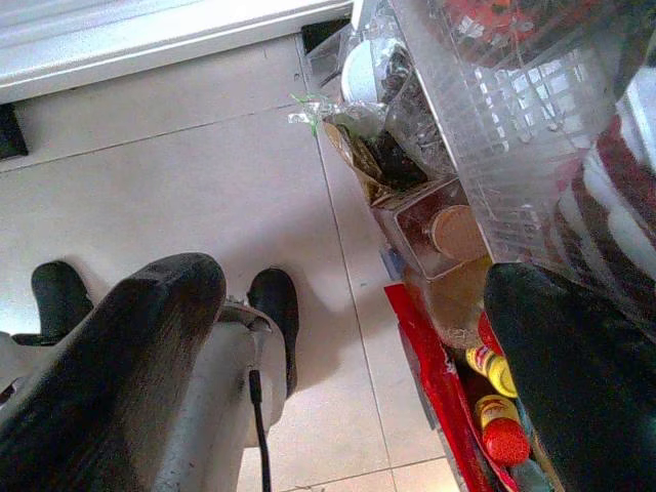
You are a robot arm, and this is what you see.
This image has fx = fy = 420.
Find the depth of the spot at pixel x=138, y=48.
54.1cm
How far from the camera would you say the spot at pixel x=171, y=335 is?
7.4cm
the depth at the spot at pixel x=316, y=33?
56.9cm
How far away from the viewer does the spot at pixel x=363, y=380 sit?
66.2cm
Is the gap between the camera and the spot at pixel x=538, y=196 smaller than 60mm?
No
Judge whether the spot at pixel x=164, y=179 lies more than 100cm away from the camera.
No
